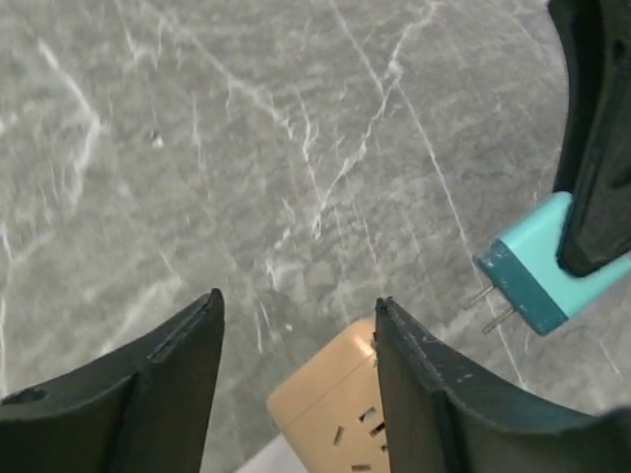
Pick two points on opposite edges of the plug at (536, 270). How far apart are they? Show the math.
Physical span ≈ 4.1 cm
Endpoints: (505, 231), (573, 316)
Span in pixels = √((573 − 505)² + (316 − 231)²) = 109 px
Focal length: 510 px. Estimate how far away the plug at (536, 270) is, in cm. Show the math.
Distance from the camera = focal length × physical span ÷ span in pixels = 510 × 4.1 ÷ 109 = 19.2 cm
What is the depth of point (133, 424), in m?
0.079
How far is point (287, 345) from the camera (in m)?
0.289
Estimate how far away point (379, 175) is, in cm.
38.1
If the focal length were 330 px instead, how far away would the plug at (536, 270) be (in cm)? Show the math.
Distance from the camera = focal length × physical span ÷ span in pixels = 330 × 4.1 ÷ 109 = 12.4 cm
